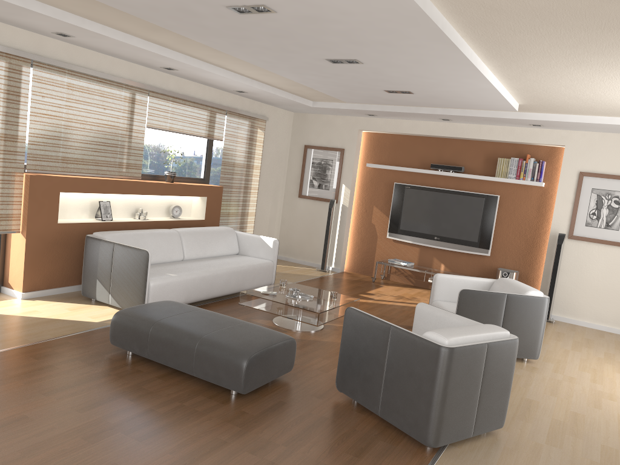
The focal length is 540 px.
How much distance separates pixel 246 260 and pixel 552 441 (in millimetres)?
4061

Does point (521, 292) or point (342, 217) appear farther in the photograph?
point (342, 217)

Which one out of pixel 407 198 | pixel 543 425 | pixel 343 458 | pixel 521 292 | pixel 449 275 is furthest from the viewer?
pixel 407 198

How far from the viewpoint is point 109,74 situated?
225 inches

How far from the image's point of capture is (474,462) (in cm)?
313

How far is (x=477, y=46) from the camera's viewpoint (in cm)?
387

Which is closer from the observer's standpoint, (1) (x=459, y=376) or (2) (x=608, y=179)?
(1) (x=459, y=376)

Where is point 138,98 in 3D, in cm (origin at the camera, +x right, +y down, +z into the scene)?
(-195, -153, 613)

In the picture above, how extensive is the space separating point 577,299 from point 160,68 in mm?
5975

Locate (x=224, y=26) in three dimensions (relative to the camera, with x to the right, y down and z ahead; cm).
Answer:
(-62, -149, 389)

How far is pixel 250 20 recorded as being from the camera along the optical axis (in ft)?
11.9

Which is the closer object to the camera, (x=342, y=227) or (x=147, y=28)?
(x=147, y=28)

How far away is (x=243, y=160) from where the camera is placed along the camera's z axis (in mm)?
8031

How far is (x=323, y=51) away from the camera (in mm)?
4262

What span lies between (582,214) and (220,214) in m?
4.87

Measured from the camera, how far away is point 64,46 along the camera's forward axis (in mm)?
5253

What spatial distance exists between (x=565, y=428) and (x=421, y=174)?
505cm

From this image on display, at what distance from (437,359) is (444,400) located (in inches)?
9.4

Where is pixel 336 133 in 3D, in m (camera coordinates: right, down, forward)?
(0.43, -1.60, 8.69)

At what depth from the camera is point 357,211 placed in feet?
29.0

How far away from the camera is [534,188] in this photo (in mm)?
7504

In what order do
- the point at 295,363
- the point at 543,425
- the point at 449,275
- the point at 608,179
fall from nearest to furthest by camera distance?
the point at 543,425 → the point at 295,363 → the point at 449,275 → the point at 608,179

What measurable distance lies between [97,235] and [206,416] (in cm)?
275
